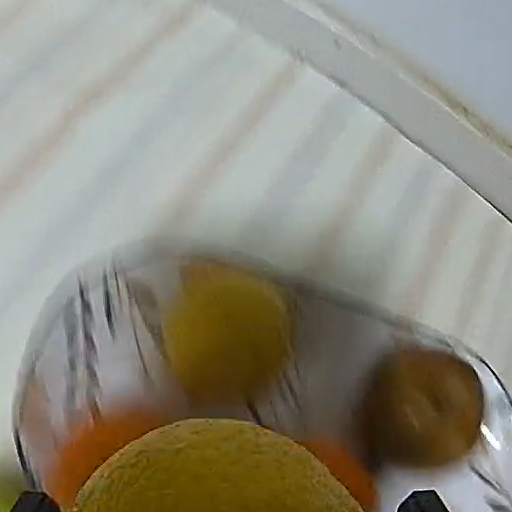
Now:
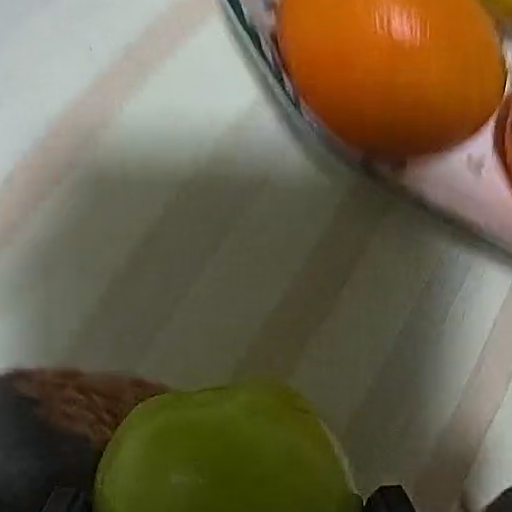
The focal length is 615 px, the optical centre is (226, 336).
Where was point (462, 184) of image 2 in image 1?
out of view
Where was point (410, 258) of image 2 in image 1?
out of view
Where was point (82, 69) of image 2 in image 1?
out of view
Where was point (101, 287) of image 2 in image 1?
out of view
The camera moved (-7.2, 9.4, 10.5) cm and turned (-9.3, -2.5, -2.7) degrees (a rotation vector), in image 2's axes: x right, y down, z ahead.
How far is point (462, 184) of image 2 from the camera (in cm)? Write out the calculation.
Same point in image 1: out of view, so can't triangulate
Depth ≈ 17.2 cm
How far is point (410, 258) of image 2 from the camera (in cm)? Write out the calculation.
Same point in image 1: out of view, so can't triangulate
Depth ≈ 17.7 cm
